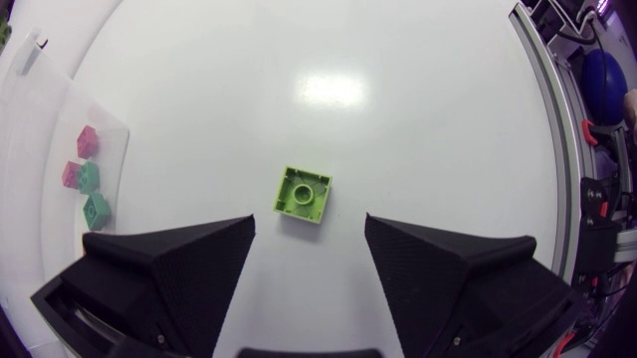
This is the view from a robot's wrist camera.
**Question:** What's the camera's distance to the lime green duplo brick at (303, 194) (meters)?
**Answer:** 0.152 meters

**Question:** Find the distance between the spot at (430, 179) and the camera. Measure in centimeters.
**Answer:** 16.0 centimeters

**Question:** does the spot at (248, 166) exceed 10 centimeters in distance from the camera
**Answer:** yes

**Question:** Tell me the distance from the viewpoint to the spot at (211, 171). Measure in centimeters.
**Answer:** 17.8 centimeters

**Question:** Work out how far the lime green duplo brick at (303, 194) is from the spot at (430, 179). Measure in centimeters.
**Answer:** 10.0 centimeters

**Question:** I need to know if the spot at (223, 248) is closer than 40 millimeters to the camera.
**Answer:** no

